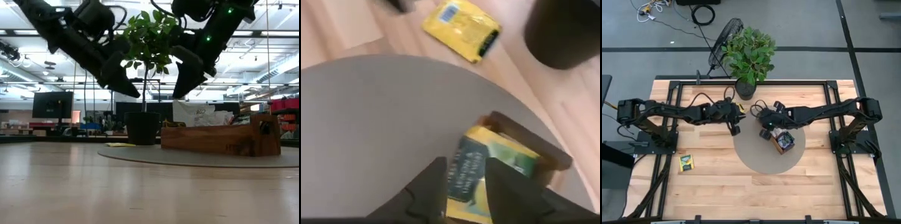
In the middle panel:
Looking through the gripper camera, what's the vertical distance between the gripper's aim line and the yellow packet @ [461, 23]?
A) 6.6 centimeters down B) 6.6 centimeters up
B
